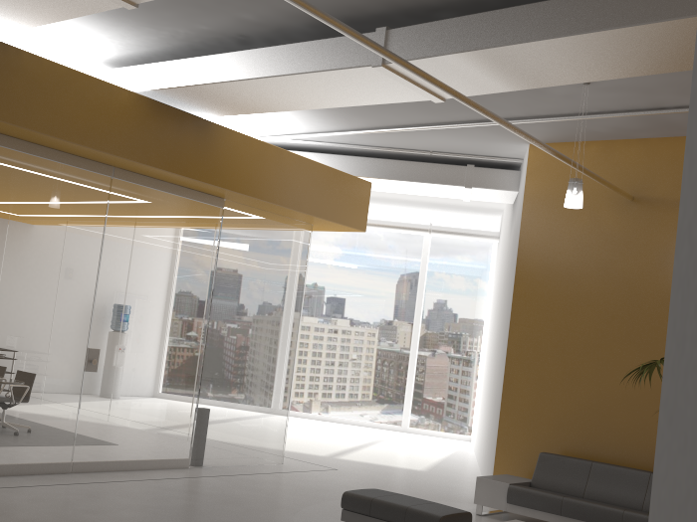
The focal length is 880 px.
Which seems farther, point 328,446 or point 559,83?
point 328,446

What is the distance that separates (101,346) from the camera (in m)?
9.34

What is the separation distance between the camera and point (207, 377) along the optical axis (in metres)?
10.6

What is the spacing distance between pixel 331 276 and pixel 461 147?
8105 mm

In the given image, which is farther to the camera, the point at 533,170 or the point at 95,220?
the point at 533,170

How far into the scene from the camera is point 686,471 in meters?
2.64

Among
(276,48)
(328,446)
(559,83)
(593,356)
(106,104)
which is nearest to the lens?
(559,83)

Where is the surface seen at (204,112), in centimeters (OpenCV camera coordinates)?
(-159, -164, 973)

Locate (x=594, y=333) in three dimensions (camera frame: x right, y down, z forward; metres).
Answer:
(2.87, 0.85, 10.45)

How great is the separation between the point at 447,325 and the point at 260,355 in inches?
334

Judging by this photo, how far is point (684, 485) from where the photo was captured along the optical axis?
2648 mm

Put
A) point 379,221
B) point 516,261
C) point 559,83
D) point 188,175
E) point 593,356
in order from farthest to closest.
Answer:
point 379,221 > point 516,261 > point 593,356 > point 188,175 > point 559,83

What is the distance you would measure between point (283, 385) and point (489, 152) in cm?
417

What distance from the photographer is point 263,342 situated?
11.4 meters

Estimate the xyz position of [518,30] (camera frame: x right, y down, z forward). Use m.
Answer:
(1.24, -1.70, 6.62)

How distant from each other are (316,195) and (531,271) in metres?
2.86

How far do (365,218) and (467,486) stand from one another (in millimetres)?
3915

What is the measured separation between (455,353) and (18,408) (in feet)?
39.2

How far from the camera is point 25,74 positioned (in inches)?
312

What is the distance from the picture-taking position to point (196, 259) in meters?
10.4

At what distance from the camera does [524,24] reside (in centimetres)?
660

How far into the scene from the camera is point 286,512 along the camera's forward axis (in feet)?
28.0
